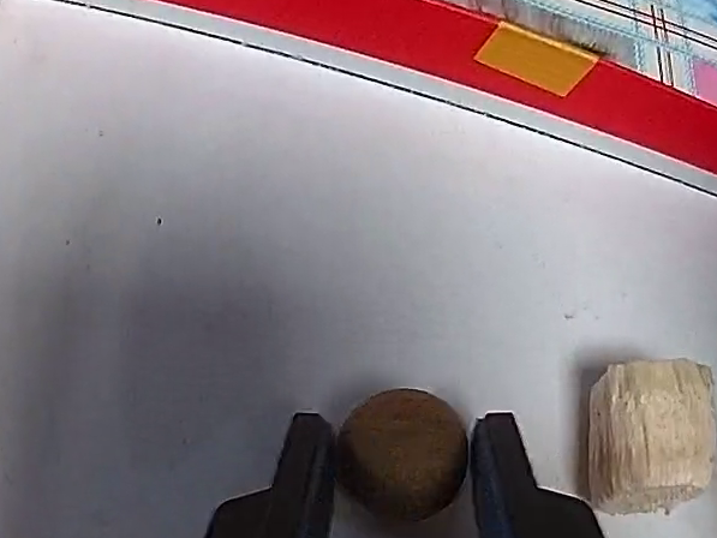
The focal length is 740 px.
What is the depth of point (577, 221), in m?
0.167
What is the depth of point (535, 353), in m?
0.150
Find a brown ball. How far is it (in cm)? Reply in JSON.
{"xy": [399, 448], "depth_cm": 12.2}
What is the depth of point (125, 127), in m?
0.147
